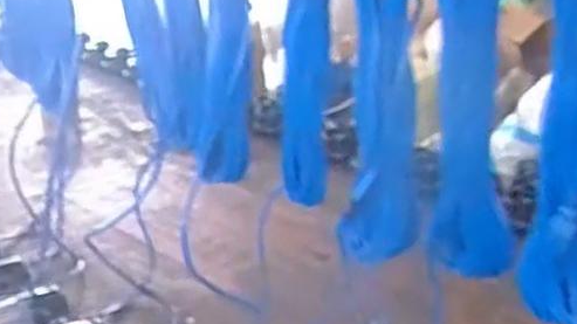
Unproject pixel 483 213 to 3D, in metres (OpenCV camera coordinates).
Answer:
(0.184, 0.049, 0.823)

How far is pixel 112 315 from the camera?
4.565 ft

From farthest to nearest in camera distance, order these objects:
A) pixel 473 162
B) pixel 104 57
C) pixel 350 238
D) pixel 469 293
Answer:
pixel 104 57, pixel 469 293, pixel 350 238, pixel 473 162

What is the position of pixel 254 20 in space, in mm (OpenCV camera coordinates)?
(-39, -164, 1023)

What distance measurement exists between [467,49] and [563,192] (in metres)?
0.149

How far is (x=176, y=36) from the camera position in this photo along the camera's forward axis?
3.710 feet

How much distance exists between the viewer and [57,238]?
5.247 ft

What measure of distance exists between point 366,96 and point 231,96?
0.236m

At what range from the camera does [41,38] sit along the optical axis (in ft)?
4.439

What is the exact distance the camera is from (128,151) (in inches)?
79.86

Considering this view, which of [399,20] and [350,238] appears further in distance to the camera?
[350,238]

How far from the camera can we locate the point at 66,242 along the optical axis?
62.81 inches

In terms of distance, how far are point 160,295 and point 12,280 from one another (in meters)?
0.230

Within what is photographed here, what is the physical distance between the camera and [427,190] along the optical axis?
862 mm

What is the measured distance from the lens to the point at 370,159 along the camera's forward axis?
888 mm

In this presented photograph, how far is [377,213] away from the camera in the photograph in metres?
0.913

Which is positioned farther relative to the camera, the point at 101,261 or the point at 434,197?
the point at 101,261

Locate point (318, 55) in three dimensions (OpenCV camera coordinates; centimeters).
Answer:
(3.3, -11.3, 93.8)

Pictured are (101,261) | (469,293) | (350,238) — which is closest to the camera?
(350,238)

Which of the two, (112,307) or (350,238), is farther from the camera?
(112,307)

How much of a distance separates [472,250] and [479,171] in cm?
8.8

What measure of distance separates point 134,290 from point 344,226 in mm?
610

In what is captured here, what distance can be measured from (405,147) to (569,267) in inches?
8.16
